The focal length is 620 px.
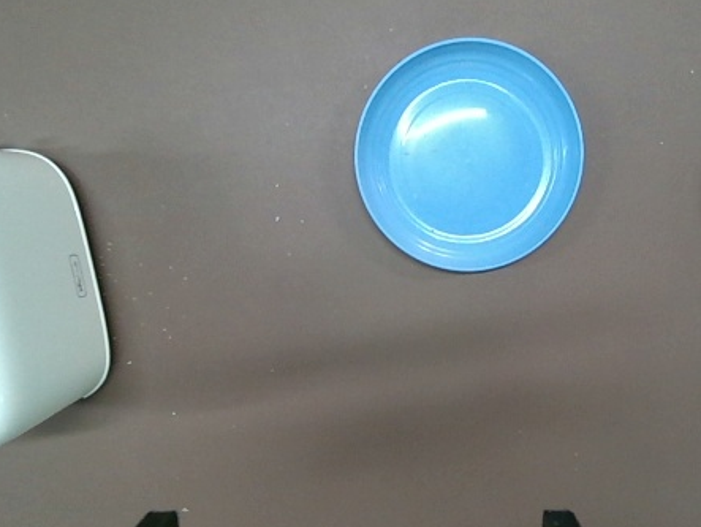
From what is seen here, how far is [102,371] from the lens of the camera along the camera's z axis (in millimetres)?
572

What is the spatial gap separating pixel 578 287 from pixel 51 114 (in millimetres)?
504

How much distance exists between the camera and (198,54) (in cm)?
56.1

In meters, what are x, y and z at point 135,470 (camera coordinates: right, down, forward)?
(-0.211, 0.204, 0.611)

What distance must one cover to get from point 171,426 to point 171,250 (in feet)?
0.561

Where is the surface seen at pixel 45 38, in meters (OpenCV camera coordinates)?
(-0.267, -0.197, 0.569)

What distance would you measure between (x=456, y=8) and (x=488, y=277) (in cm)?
24.0

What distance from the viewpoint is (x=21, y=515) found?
625mm

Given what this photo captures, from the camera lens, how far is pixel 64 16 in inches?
22.28

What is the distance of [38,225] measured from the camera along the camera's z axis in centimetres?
50.5

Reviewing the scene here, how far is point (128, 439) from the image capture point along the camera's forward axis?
0.607 metres

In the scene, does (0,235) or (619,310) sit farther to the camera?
(619,310)

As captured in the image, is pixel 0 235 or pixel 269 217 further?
pixel 269 217

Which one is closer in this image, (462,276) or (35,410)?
(35,410)

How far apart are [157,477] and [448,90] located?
1.511 feet

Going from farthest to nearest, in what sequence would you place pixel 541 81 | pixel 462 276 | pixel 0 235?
pixel 462 276
pixel 541 81
pixel 0 235

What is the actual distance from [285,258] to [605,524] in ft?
1.344

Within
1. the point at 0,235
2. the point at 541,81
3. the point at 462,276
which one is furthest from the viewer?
the point at 462,276

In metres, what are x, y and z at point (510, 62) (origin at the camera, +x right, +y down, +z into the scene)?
(0.138, -0.173, 0.526)

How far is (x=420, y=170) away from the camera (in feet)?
1.805

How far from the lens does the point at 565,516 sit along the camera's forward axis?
0.137 meters

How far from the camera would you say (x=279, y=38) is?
0.553 meters

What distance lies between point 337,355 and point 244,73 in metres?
0.269
